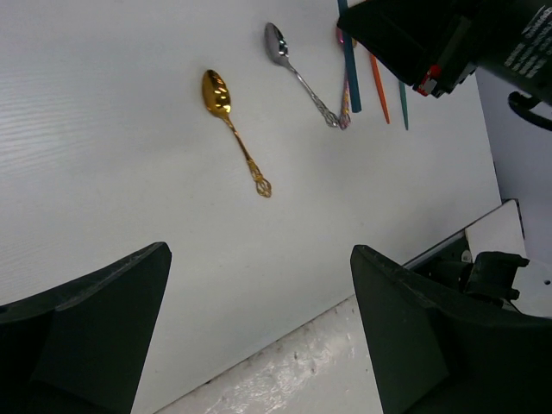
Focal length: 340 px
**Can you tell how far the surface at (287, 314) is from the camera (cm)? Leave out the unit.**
43.9

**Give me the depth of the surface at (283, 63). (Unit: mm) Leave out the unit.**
433

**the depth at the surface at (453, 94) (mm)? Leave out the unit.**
605

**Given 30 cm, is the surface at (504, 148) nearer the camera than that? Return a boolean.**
false

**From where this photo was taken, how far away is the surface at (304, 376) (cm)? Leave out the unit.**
44.9

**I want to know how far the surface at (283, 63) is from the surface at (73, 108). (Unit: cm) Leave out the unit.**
25.1

